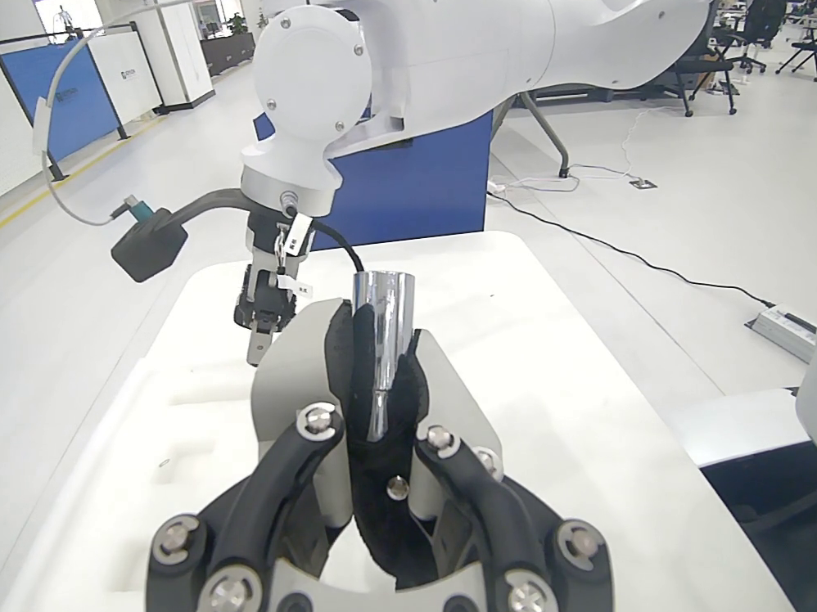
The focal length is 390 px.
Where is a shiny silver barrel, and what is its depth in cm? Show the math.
Position in the image: (386, 290)
Endpoints: (383, 271), (383, 435)
Size in the image = 435 − 271 = 164 px
True size ≈ 5.2 cm
Depth = focal length × true size / size in the image = 390 × 5.2 / 164 = 12.4 cm
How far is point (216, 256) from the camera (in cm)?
205.3
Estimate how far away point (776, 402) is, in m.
0.68
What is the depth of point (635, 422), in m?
0.38
